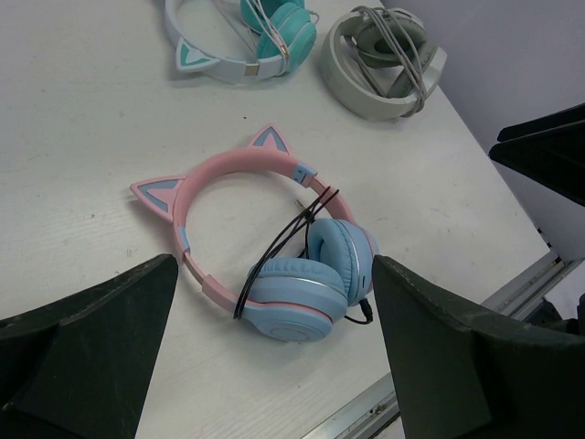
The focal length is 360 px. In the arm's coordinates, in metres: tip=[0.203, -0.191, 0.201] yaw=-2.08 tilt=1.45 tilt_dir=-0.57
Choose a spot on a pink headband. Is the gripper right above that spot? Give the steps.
Pink headband: at (169, 196)
Spot straight below the gripper: (175, 350)
Error right in the image ≈ -0.032 m
Error up in the image ≈ 0.127 m
Image right, in the arm's axes = (cos(yaw), sin(yaw)) = (cos(-2.08), sin(-2.08)) = (-0.487, -0.873)
Image up, in the arm's axes = (-sin(yaw), cos(yaw)) = (0.873, -0.487)
Move = error right × image right + error up × image up = -0.032 × (-0.487, -0.873) + 0.127 × (0.873, -0.487) = (0.126, -0.034) m
Goal = tip + move = (0.203, -0.191) + (0.126, -0.034) = (0.329, -0.225) m
Length of the move = √(0.126² + (-0.034)²) = 0.131 m
Lined up (within 0.02 m)? 0.131 ≥ 0.02, so no
